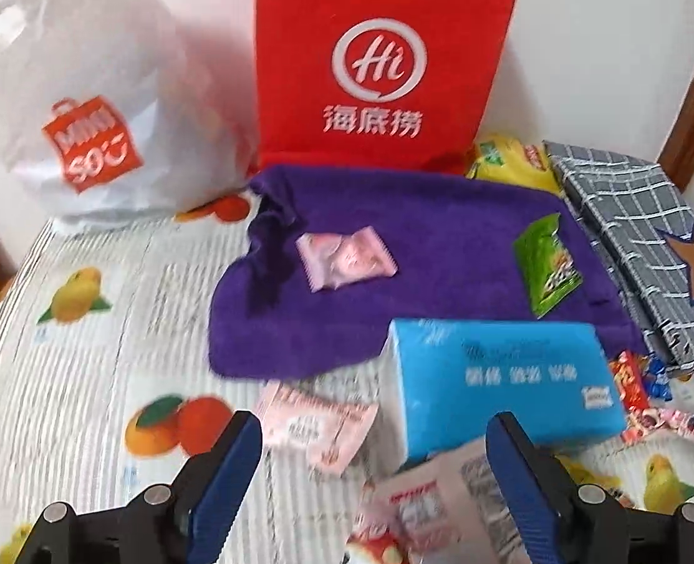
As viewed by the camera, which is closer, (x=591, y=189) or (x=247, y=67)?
(x=591, y=189)

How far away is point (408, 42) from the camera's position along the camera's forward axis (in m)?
0.298

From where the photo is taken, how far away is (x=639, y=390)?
24.2 cm

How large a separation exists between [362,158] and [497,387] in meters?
0.277

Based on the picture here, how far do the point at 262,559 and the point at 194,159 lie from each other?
1.115 feet

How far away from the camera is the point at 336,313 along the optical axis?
0.298 m

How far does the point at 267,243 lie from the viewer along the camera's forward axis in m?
0.315

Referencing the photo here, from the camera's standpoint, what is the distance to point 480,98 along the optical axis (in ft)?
1.105

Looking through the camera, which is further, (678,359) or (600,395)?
(678,359)

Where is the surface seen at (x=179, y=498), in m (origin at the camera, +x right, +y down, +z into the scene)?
(-0.038, 0.046, 0.069)

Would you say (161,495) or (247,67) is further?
(247,67)

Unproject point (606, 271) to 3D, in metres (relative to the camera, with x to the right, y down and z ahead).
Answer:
(0.252, -0.016, 0.313)

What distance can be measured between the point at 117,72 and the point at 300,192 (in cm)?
22.4

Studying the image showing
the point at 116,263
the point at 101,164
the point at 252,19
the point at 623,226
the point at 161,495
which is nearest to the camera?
the point at 161,495

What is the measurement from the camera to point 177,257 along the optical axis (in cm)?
33.7

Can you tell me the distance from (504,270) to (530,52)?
12.73 inches

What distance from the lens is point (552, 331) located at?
0.756ft

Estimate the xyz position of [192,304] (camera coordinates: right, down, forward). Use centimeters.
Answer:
(-12.9, 1.6, 30.2)

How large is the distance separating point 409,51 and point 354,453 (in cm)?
33.3

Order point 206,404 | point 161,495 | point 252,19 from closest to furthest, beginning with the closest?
point 161,495, point 206,404, point 252,19

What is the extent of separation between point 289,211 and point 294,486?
0.240 m

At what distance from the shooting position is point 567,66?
0.420 m

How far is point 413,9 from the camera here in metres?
0.272
